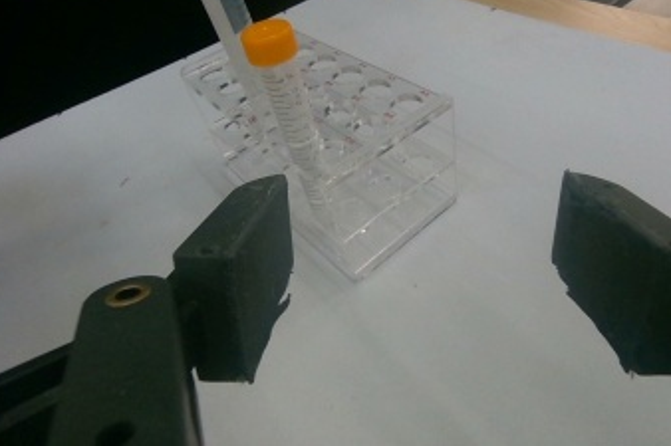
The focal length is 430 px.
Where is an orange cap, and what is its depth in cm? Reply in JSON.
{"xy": [268, 40], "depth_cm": 16.4}
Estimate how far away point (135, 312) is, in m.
0.06
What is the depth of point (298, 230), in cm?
25.8
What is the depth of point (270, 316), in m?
0.09
